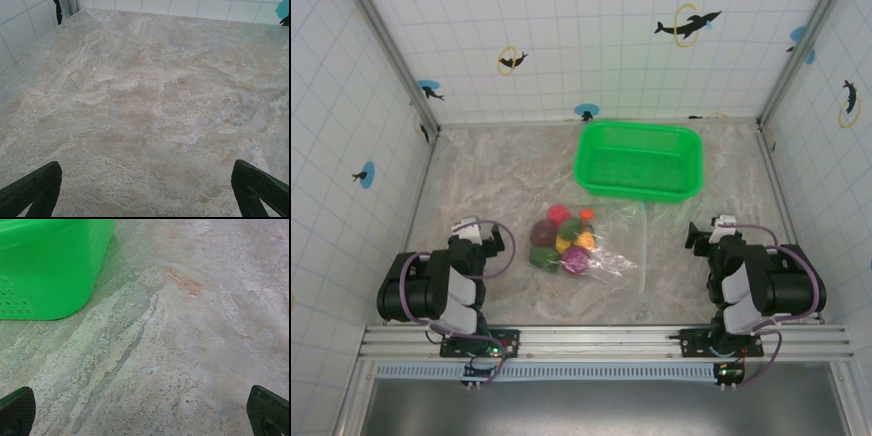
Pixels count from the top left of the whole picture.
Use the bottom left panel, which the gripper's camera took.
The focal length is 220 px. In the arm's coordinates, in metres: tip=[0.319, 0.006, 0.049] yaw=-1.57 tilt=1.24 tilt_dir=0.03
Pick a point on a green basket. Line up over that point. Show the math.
Green basket: at (38, 266)
Spot straight below the gripper: (146, 431)
Offset right in the image: about -0.064 m
Offset up in the image: about 0.080 m
Image right, in the arm's axes = (cos(yaw), sin(yaw)) = (cos(-1.57), sin(-1.57)) = (0.001, -1.000)
Image up, in the arm's axes = (-sin(yaw), cos(yaw)) = (1.000, 0.001)
Move = offset right * image right + offset up * image up = -0.064 * (0.001, -1.000) + 0.080 * (1.000, 0.001) = (0.080, 0.064) m
New position = tip + move = (0.319, 0.006) + (0.080, 0.064) = (0.399, 0.070) m
Distance to move = sqrt(0.080^2 + 0.064^2) = 0.102 m
Lined up already (within 0.02 m)? 0.102 >= 0.02, so no
